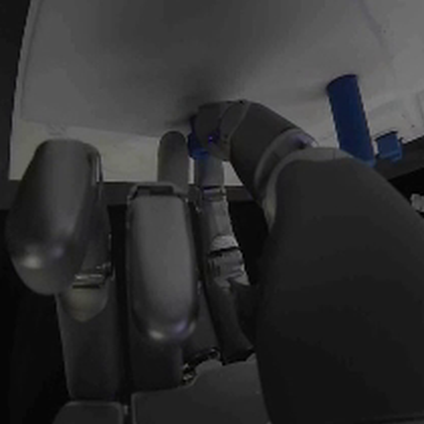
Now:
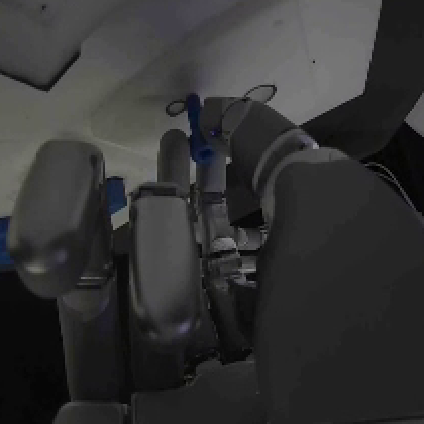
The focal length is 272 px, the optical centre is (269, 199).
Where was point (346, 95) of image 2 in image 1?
out of view
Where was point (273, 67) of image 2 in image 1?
out of view
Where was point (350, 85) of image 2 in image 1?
out of view
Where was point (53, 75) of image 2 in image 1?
out of view
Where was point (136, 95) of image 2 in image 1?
out of view
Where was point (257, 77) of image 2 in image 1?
out of view
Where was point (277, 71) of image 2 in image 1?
out of view
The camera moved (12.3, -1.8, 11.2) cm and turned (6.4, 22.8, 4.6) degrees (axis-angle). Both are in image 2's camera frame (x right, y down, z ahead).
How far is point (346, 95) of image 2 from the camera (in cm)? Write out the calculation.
Same point in image 1: out of view, so can't triangulate
Depth by eye ≈ 23.5 cm
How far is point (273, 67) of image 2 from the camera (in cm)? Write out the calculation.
Same point in image 1: out of view, so can't triangulate
Depth by eye ≈ 14.1 cm
